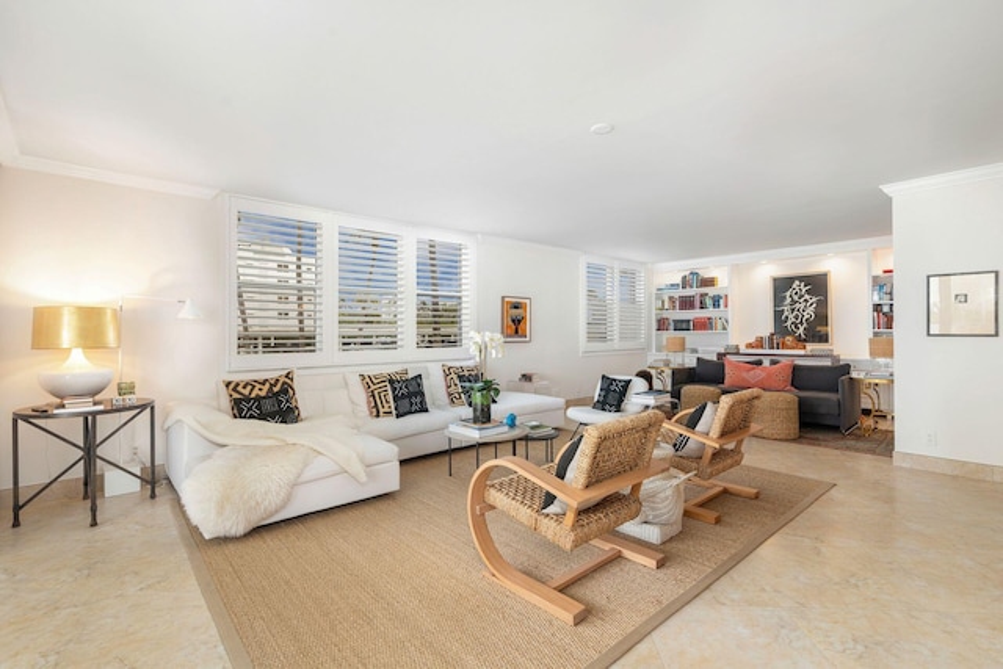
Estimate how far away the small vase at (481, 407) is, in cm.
419.9
